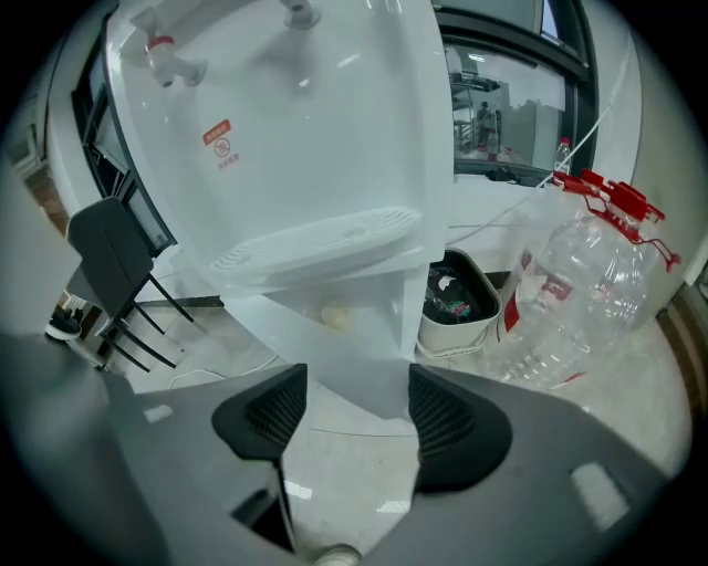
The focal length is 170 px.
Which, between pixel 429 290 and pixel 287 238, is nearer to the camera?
pixel 287 238

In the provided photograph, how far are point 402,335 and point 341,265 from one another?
0.278m

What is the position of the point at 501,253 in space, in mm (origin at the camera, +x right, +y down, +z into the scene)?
(503, -99, 461)

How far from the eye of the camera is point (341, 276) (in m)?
0.172

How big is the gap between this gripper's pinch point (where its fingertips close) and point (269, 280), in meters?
0.103

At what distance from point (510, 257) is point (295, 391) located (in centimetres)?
71.1

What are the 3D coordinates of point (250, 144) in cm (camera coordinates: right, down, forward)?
(-9.1, -12.1, 10.7)

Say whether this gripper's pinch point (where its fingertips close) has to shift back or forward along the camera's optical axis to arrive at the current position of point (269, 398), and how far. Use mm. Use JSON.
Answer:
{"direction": "back", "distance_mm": 48}

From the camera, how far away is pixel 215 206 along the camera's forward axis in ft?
0.456

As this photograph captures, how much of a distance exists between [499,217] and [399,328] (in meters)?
0.455

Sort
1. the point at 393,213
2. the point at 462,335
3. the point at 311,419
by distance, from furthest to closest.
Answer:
the point at 311,419, the point at 462,335, the point at 393,213

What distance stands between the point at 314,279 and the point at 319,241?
4.2 centimetres

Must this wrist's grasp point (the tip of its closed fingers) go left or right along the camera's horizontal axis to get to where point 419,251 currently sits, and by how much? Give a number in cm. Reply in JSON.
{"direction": "right", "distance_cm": 7.1}

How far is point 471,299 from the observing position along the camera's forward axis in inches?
15.43

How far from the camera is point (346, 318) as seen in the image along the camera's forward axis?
43.1 centimetres

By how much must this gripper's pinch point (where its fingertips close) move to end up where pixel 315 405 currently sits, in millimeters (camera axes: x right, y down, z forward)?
(-104, 295, 298)

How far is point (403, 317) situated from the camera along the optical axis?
309mm

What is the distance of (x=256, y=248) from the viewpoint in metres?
0.155

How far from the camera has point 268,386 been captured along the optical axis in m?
0.061

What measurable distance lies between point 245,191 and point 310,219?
7.2 centimetres

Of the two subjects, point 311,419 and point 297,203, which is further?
point 311,419

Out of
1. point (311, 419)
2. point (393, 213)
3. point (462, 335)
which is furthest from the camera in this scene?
point (311, 419)

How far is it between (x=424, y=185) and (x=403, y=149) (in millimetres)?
34

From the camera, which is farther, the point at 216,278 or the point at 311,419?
the point at 311,419

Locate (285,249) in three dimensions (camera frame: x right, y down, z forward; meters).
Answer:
(-0.060, -0.029, 0.138)

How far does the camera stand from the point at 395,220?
13.9 centimetres

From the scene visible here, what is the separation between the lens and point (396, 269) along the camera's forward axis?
17.1cm
